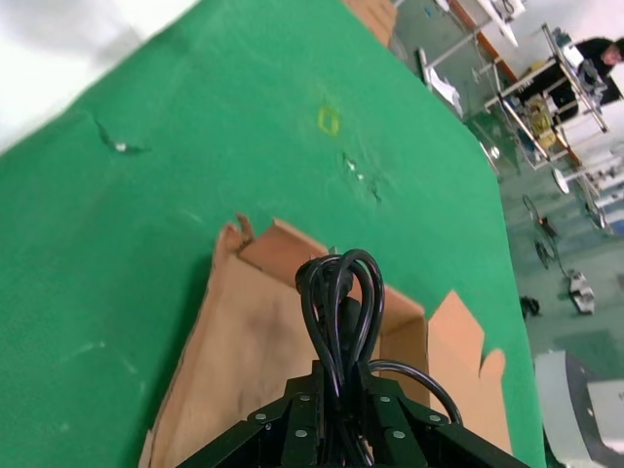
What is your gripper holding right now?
My gripper is holding a bundled black cable.

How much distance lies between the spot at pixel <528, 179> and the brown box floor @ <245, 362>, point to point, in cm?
Measured in 3D, the distance from the spot at pixel <528, 179> to the brown box floor @ <245, 362> is 439.0 centimeters.

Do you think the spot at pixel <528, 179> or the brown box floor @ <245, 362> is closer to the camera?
Weighing the spot at pixel <528, 179> against the brown box floor @ <245, 362> for camera distance, the nearer is the brown box floor @ <245, 362>.

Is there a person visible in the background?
Yes, a person in dark clothing is partly visible near the upper right.

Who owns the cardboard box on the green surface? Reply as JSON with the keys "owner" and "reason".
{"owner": null, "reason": "I can't tell who owns the box from a photo."}

